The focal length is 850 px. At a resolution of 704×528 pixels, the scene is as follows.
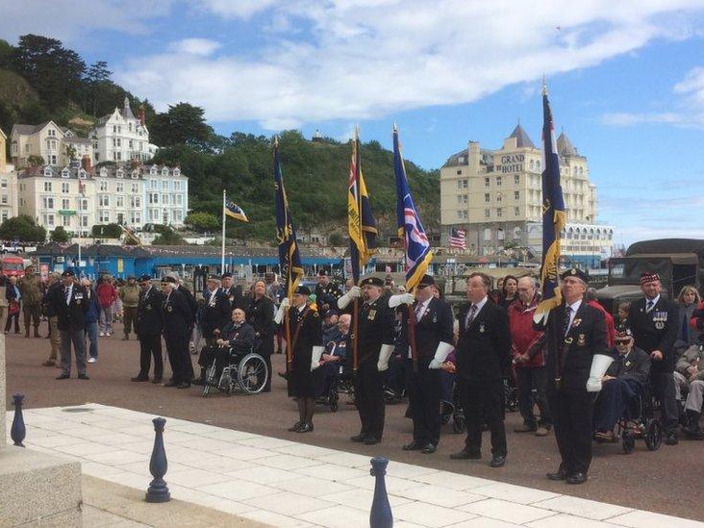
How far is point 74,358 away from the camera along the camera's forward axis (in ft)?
68.5

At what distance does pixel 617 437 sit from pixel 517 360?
1.72 m

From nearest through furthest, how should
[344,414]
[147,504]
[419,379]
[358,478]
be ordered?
[147,504]
[358,478]
[419,379]
[344,414]

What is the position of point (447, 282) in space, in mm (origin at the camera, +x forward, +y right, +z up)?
(40901, 4614, -881)

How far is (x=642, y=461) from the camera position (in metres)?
9.16

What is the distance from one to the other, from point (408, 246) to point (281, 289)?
1589 cm

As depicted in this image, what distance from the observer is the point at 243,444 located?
32.9ft

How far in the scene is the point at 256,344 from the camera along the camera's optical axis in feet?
48.1

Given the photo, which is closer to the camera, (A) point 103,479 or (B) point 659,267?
(A) point 103,479

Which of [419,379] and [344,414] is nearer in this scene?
[419,379]

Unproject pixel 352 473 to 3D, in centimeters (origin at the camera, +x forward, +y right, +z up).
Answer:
(842, 0, -208)

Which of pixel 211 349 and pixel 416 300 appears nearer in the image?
pixel 416 300

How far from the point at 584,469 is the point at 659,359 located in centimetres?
258

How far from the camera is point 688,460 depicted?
30.1 feet

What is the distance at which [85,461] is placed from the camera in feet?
29.5

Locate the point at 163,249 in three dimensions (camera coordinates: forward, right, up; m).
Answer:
(74.64, -16.54, 1.27)

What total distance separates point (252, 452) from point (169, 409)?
3.69 m

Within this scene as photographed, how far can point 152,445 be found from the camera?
9.99 m

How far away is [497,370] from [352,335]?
2.18 metres

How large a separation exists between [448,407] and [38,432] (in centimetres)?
528

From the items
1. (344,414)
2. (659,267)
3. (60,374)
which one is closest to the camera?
(344,414)

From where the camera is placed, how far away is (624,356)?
9.99 metres

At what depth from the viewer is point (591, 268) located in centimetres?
7535
